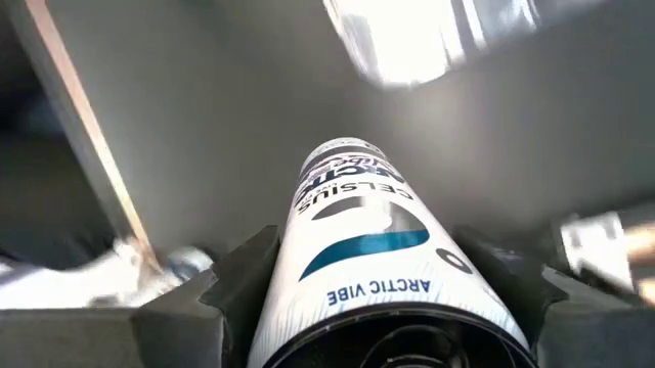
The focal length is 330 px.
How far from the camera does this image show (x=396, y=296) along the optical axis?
0.06 m

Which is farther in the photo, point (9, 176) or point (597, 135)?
point (9, 176)

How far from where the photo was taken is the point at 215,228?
12.96 inches

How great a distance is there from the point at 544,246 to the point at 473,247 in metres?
0.28

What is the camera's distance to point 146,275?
334 millimetres

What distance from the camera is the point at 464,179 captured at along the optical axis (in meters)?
0.30

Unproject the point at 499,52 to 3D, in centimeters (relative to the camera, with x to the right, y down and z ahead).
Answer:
(14.6, -11.7, 28.6)

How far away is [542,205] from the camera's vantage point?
0.989 feet

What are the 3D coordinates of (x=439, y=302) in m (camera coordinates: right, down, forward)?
(0.019, 0.020, 0.057)

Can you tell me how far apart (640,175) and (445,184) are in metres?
0.17

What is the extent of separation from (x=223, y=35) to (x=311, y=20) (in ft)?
0.27

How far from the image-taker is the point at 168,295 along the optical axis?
63 mm

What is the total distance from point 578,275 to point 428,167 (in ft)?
0.55

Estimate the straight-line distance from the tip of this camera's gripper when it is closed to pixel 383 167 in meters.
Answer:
0.03

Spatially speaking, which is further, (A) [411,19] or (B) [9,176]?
(B) [9,176]

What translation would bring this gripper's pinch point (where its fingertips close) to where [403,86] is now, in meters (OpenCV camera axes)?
(0.054, -0.108, 0.187)

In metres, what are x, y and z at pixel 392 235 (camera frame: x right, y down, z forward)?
(0.013, 0.011, 0.074)

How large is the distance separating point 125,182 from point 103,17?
0.511 feet

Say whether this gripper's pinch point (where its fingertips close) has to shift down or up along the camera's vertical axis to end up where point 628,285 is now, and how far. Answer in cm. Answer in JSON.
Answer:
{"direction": "down", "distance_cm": 6.9}

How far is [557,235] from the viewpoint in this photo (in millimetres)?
304

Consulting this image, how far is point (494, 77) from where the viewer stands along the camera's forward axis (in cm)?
28.9

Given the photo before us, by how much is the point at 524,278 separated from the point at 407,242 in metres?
0.03

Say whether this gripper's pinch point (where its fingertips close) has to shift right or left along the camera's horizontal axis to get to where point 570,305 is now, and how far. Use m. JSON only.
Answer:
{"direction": "right", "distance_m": 0.032}

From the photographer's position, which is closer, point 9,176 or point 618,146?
point 618,146

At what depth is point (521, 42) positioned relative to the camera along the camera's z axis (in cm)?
28.3
